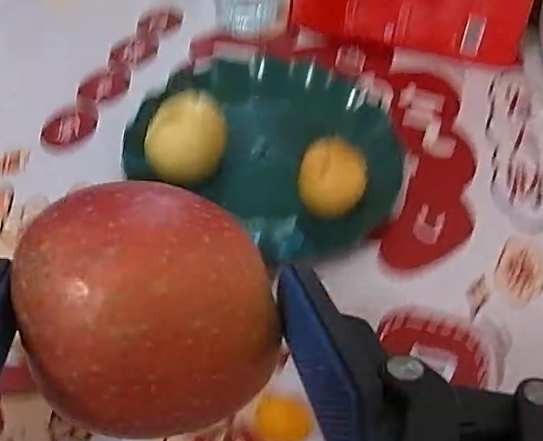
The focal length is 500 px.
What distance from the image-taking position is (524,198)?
426 mm

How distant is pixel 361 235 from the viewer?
0.365 meters

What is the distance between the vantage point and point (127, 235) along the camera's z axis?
10.2 cm

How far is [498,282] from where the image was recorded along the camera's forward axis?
1.232 feet

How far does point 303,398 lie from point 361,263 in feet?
0.375

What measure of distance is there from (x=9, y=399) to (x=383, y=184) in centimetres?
32.4

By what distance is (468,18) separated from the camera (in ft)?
1.595

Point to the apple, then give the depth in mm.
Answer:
(143,310), 97 mm

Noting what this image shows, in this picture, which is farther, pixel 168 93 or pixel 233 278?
pixel 168 93

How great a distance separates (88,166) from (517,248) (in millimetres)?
389

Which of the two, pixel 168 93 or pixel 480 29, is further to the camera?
pixel 480 29

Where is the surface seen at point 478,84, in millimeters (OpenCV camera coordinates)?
(244, -142, 521)

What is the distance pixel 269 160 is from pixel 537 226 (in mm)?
257

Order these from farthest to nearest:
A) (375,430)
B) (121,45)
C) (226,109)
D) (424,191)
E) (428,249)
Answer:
(121,45)
(226,109)
(424,191)
(428,249)
(375,430)

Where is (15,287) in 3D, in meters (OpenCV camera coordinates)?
(-0.057, 0.017, 0.101)

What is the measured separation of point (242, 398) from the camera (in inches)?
4.56

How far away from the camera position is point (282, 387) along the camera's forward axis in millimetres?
322

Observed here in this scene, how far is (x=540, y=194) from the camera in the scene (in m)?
0.429
